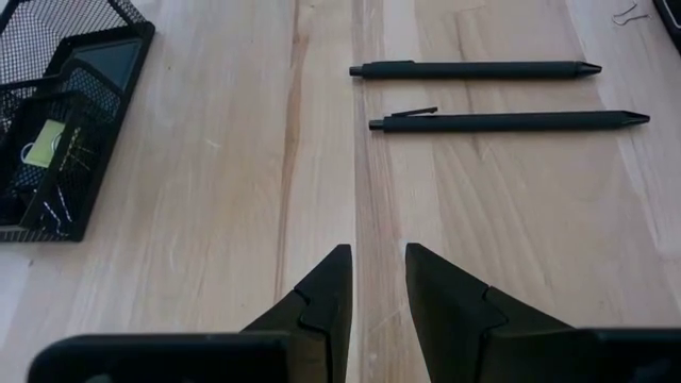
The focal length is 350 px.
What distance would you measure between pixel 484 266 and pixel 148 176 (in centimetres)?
22.9

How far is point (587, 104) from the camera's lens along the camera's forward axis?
0.629 ft

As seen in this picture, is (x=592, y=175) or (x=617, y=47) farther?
(x=617, y=47)

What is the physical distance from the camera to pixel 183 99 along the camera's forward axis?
269mm

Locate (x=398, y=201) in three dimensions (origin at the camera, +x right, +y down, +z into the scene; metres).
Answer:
(0.031, 0.003, 0.196)

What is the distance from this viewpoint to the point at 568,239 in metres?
0.168

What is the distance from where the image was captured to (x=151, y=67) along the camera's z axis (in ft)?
0.962

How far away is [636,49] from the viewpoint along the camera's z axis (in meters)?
0.197

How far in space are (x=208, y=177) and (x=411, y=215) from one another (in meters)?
0.138

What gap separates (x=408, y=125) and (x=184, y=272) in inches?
6.41

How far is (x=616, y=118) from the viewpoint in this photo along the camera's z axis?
0.180 meters

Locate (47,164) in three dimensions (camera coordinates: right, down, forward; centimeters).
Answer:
(-20.6, -2.2, 23.7)

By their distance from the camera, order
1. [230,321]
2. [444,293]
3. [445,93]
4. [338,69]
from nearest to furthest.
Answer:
[444,293], [230,321], [445,93], [338,69]

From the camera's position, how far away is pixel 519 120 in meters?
0.192

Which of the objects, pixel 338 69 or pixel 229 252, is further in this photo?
pixel 338 69

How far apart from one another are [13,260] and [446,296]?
1.019 ft

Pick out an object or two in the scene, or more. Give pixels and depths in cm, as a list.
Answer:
- yellow-green block (46, 140): 23.9 cm

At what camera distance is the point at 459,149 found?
19.9cm
